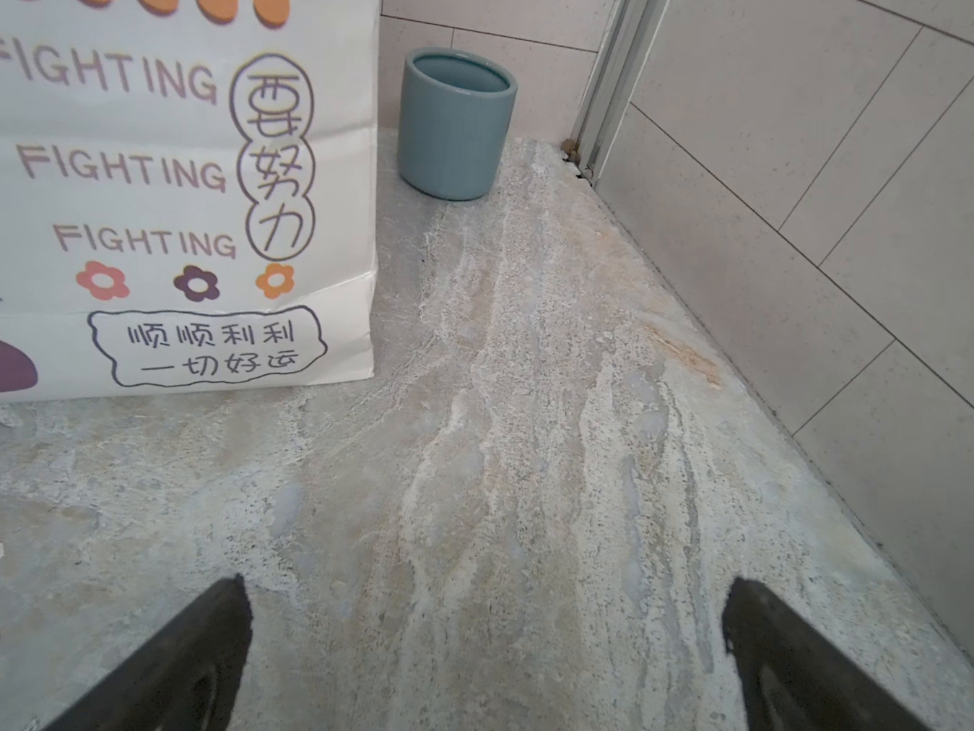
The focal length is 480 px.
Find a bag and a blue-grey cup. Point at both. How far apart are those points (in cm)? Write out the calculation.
Bag: pixel (96, 76), depth ≈ 11.7 cm
Blue-grey cup: pixel (447, 109), depth ≈ 31.0 cm
Difference across the image ≈ 10.2 cm
Depth difference = 31.0 - 11.7 = 19.3 cm
Total distance = √(difference across the image² + depth difference²) = √(10.2² + 19.3²) = 21.8 cm
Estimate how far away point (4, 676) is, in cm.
13.3
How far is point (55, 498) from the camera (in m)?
0.166
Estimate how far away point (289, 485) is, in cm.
18.8
